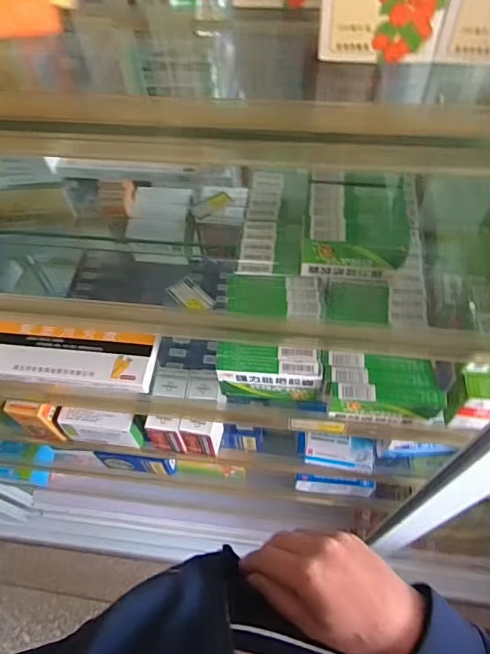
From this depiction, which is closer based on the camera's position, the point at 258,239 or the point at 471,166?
the point at 258,239

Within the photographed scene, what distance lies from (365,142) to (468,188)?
0.837ft

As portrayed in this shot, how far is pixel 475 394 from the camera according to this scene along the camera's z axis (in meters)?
0.51

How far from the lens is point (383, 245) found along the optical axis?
54.9 centimetres

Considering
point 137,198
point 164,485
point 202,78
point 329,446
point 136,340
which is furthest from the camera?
point 202,78

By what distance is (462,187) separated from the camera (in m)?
0.70

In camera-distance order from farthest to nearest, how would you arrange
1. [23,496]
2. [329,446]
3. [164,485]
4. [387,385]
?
1. [23,496]
2. [164,485]
3. [329,446]
4. [387,385]

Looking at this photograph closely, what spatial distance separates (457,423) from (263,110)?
714 mm

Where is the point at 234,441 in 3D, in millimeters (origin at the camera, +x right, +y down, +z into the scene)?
(-20, 227, 927)

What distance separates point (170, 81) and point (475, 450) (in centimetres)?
149.1

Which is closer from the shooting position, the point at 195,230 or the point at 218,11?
the point at 195,230

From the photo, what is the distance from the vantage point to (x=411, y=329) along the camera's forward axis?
569 millimetres

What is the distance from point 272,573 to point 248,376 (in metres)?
0.23

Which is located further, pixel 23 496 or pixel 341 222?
pixel 23 496

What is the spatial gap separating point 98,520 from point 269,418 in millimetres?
830

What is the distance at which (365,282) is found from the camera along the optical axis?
1.965 feet

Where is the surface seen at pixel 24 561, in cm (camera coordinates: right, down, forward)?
(-62.5, 66.7, 133.1)

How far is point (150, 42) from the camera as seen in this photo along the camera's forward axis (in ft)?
4.76

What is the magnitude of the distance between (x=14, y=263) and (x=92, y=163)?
0.53 m

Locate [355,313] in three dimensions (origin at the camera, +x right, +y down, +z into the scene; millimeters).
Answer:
(139, -16, 588)

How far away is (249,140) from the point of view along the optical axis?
96.7cm

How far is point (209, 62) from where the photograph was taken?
150.3 centimetres

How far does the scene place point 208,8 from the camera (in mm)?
1377
